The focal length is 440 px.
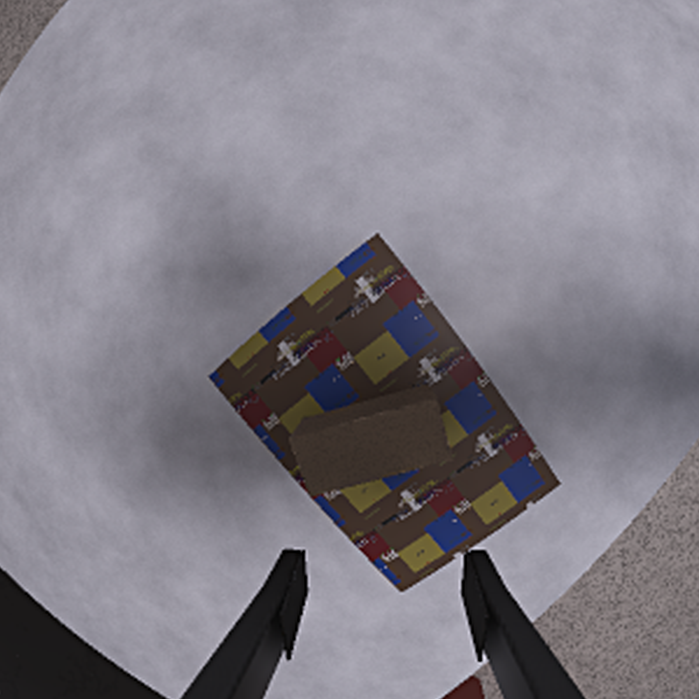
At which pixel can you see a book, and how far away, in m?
[373, 357], 0.258 m

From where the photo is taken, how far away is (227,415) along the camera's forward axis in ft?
0.934

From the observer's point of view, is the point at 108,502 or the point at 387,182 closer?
the point at 387,182

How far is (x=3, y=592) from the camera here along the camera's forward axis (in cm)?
39.9

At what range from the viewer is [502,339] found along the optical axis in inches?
10.47

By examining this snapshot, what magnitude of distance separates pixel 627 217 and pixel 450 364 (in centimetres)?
16.3

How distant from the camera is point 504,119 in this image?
25.2cm

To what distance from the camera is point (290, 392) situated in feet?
0.867

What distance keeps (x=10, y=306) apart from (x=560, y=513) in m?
0.459

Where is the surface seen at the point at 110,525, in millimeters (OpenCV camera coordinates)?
(-197, 134, 303)

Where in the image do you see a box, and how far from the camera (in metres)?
[371, 441], 0.219 metres

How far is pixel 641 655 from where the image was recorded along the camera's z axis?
1.036m

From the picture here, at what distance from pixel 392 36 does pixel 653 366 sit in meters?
0.290

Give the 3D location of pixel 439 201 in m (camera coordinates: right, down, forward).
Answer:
(0.054, -0.093, 0.261)

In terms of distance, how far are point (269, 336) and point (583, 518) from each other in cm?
25.3

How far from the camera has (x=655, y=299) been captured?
253 mm

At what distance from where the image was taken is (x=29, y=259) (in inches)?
11.30
